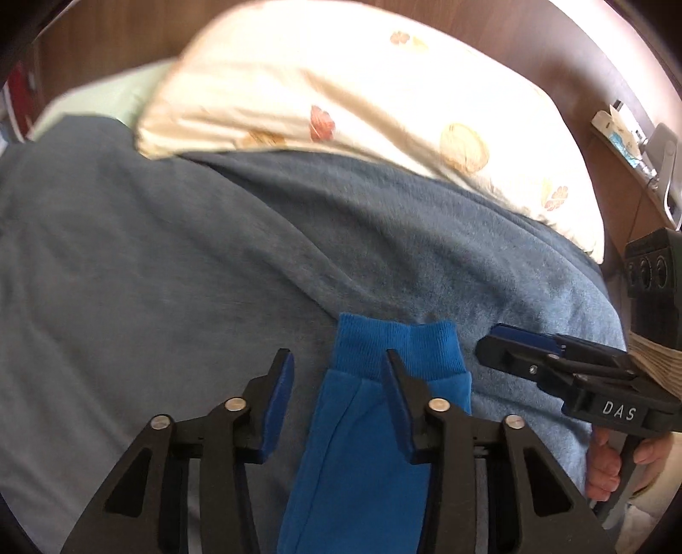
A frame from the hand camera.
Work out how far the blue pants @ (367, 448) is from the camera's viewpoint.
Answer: Roughly 12.1 centimetres.
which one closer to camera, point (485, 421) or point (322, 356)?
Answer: Point (485, 421) is closest.
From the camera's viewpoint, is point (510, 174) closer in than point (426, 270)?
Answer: No
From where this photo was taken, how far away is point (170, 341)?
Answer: Close to 13.4 centimetres.
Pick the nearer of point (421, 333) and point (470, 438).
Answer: I'd say point (470, 438).
